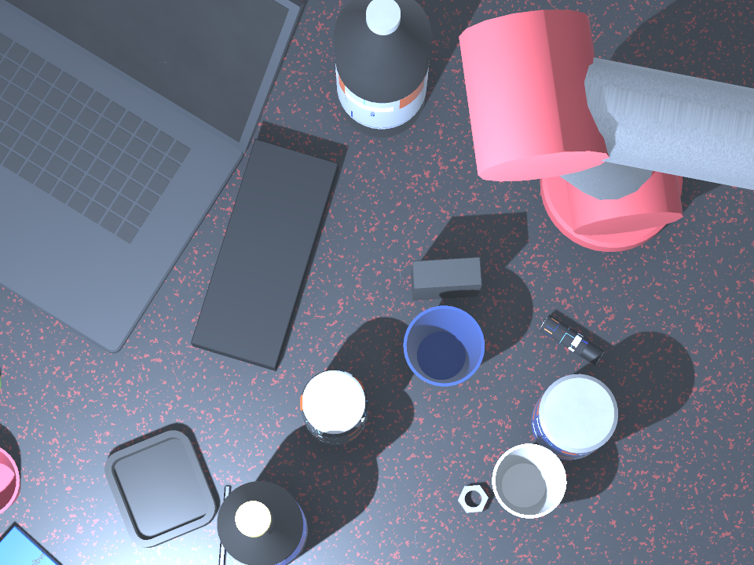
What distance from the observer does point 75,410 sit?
2.222m

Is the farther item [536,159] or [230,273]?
[230,273]

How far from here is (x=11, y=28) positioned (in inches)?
89.12

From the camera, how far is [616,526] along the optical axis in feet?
7.243

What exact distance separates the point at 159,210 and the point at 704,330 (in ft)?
1.803

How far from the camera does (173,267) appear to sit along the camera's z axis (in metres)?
2.242

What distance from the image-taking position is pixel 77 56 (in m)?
2.260

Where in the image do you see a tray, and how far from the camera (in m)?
(160, 489), 2.208 m

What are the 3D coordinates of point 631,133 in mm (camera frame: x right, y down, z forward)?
(199, -116, 1776)

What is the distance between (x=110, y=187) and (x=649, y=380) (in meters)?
0.563

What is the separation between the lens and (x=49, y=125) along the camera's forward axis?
7.381ft

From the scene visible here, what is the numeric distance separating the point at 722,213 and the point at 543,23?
0.549 meters

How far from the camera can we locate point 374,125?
7.240 ft

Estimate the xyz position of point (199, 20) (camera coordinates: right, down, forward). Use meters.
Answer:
(-0.167, -0.248, 2.147)

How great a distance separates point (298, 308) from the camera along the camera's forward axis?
2.237 m

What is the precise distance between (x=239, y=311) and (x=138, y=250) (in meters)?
0.121

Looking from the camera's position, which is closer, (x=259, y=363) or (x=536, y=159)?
(x=536, y=159)
